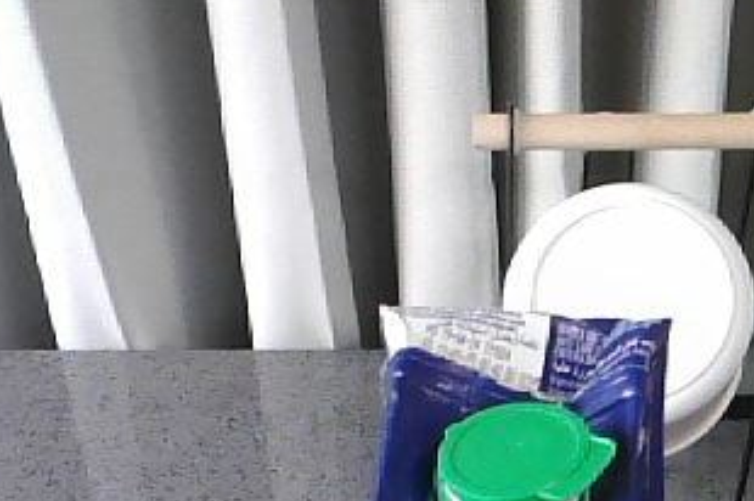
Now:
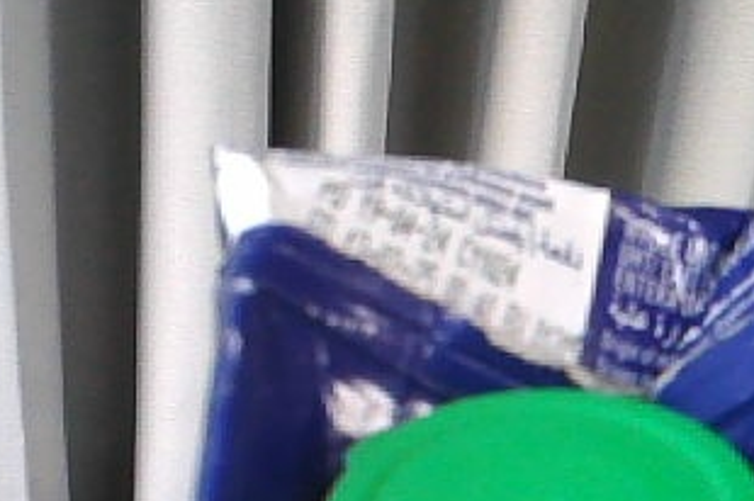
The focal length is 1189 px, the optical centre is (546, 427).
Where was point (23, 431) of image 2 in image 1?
[312, 207]
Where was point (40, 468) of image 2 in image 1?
[326, 236]
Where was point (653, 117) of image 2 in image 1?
out of view
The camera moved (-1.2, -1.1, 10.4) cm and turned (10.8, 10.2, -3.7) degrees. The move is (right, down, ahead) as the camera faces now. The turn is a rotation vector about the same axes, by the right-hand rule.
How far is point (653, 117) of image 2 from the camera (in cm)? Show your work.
Same point in image 1: out of view, so can't triangulate
Depth ≈ 51.1 cm
